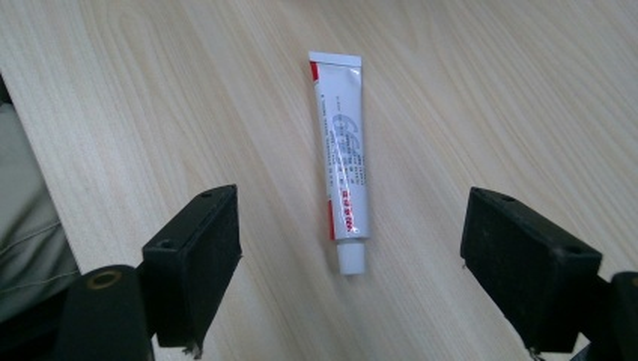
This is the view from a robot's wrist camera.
(1) For this image, determine the depth of the white lid. (in centimeters)
Solution: Close to 17.0 cm.
(2) How wide is the white lid, so I know how far to open the claw (centimeters)?
Solution: 1.3 cm, roughly.
